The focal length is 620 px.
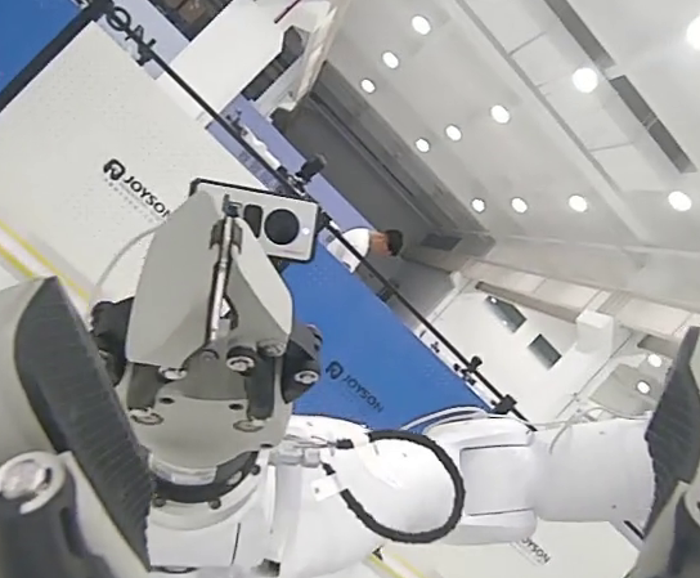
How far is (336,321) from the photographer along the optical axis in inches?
129.48

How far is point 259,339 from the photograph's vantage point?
0.218 meters

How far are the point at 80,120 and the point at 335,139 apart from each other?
9.063 metres

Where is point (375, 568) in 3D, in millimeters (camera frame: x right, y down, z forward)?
(144, 1619, 3506)

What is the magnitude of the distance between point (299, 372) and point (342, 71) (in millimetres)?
12100

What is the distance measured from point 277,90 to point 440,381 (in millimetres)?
9755

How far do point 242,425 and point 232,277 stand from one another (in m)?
0.084

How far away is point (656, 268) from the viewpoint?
11092 millimetres

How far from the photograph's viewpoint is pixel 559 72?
10.452 meters

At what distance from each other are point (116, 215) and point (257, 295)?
311.9 centimetres

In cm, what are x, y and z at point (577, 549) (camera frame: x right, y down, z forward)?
(152.4, 174.8, 396.6)

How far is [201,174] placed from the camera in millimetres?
3119

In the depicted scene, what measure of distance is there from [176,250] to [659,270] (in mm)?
12339

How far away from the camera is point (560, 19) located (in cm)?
990.2

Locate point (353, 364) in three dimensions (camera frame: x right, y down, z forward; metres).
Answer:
(0.020, 0.409, 3.323)

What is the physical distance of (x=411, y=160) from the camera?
11.680 m

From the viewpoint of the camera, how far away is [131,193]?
3.083 metres

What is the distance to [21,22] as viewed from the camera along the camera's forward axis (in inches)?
111.55
